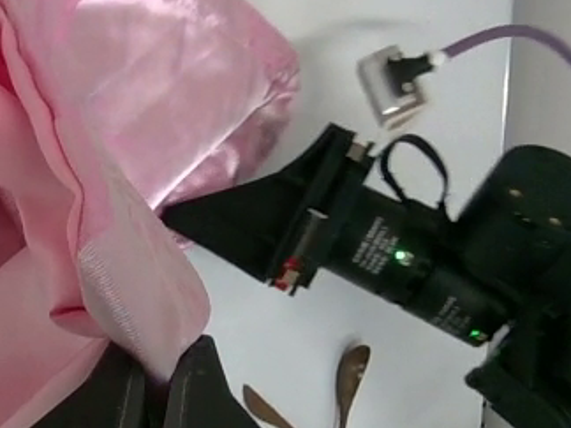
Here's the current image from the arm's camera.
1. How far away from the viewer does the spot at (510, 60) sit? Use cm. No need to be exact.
78cm, roughly.
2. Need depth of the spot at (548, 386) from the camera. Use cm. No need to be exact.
39cm.
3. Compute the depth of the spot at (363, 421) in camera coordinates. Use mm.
I'd estimate 659mm.
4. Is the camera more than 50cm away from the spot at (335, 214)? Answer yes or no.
no
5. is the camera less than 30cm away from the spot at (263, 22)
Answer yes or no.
no
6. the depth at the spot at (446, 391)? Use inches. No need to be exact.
Depth: 31in.
